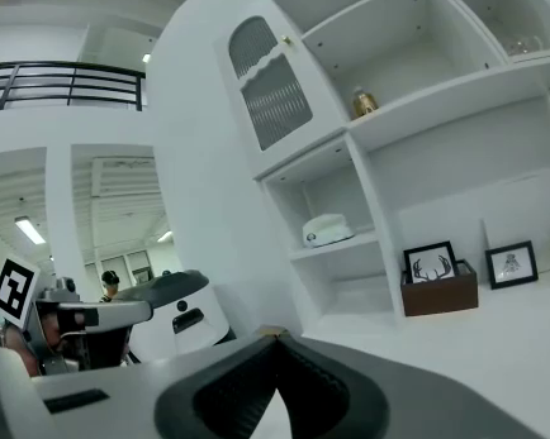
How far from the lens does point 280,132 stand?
1.662ft

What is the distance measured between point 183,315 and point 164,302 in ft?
0.354

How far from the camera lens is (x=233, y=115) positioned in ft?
1.975

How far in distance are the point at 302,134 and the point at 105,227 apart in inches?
198.83

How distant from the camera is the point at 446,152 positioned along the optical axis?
0.450 meters

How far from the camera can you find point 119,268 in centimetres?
505.4

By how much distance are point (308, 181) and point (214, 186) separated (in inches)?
25.66

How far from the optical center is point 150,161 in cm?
229.8

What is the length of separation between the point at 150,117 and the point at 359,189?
2.271 m

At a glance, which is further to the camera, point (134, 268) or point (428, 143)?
point (134, 268)

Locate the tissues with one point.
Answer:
(273, 433)

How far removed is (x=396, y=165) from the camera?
552 mm

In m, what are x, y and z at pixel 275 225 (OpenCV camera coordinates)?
(0.002, 0.018, 0.564)

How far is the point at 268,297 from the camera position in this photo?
0.961 m

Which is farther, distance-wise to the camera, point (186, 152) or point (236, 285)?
point (186, 152)

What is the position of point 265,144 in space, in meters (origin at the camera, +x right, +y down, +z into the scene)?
(-0.028, -0.216, 0.541)

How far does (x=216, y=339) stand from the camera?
827 mm

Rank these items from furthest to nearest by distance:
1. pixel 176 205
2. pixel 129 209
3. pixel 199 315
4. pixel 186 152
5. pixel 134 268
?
pixel 134 268 > pixel 129 209 > pixel 176 205 > pixel 186 152 > pixel 199 315
